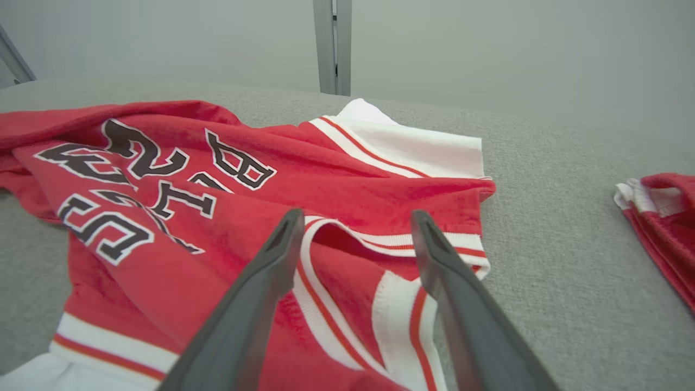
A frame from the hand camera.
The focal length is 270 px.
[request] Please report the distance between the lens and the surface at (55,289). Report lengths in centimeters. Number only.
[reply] 14.0
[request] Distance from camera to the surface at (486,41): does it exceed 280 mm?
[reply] yes
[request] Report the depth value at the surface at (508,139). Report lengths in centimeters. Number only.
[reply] 25.7
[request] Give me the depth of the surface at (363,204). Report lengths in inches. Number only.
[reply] 6.8
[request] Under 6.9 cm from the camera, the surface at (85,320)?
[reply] no
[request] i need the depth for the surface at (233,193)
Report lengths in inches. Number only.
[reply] 6.7
